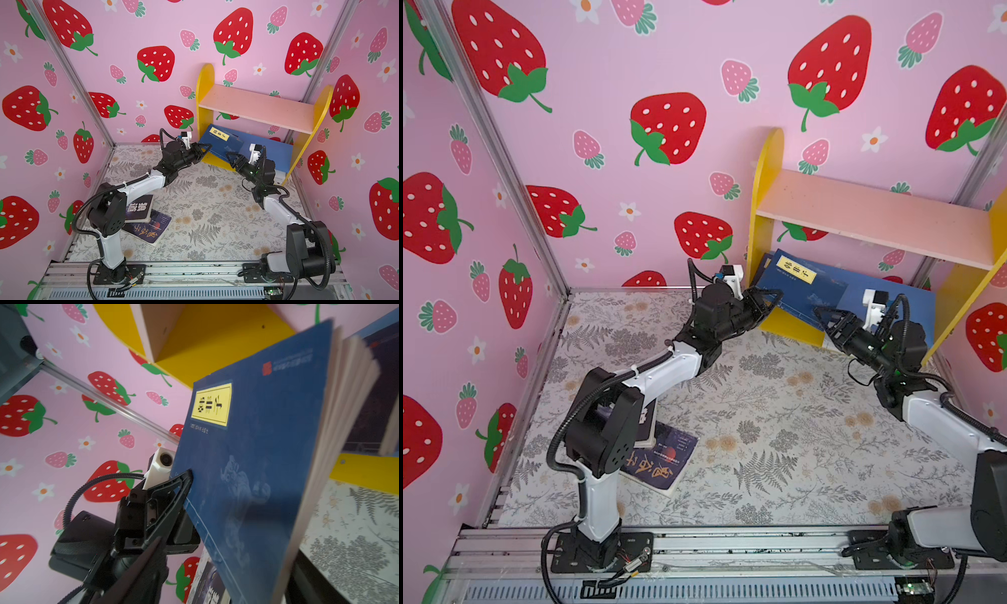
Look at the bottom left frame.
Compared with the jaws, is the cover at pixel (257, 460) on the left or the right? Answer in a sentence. The answer is right.
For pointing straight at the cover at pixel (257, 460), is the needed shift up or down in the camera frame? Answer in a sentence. Shift up.
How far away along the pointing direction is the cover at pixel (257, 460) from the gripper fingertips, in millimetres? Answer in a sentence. That'd be 24 millimetres.
